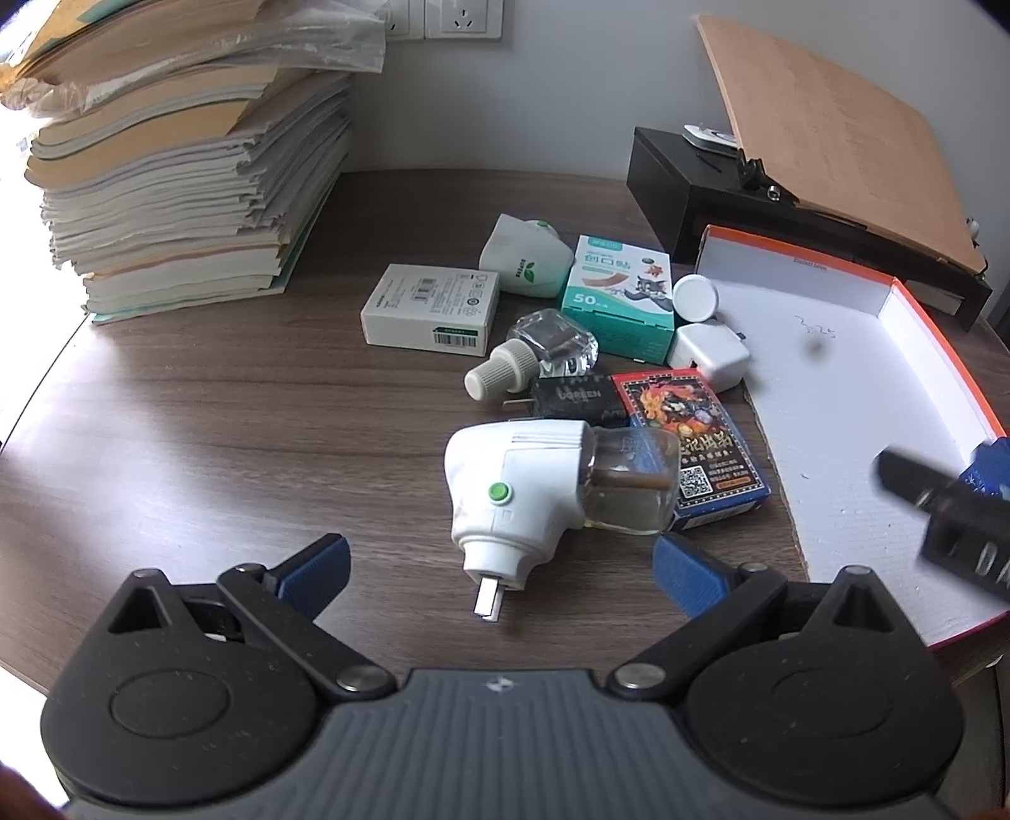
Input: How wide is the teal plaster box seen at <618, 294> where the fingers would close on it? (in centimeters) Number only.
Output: 6.9
